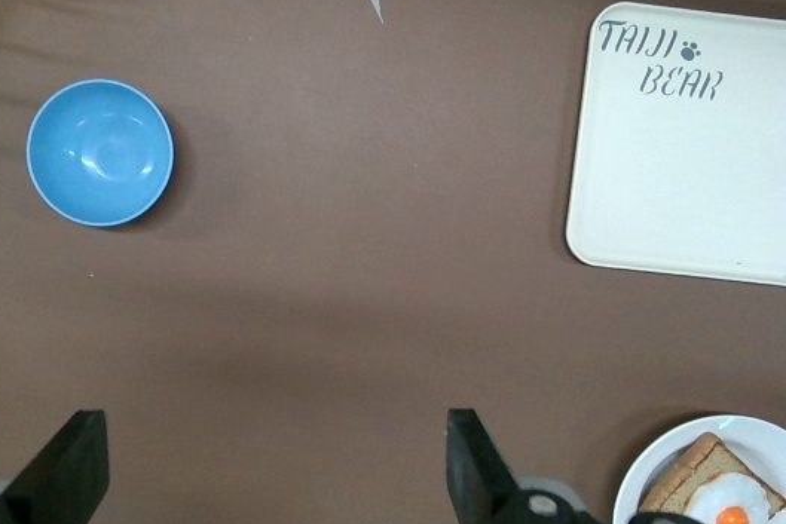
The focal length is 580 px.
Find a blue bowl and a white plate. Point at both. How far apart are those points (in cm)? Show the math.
Blue bowl: at (100, 152), depth ~ 55.9 cm
White plate: at (758, 441), depth ~ 56.1 cm
Gap in the image plane ~ 70.4 cm
Depth gap = 56.1 - 55.9 = 0.2 cm
Total distance = sqrt(gap in the image plane**2 + depth gap**2) = sqrt(70.4**2 + 0.2**2) = 70.4 cm
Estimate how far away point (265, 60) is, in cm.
57.3
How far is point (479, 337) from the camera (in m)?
0.58
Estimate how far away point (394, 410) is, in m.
0.58
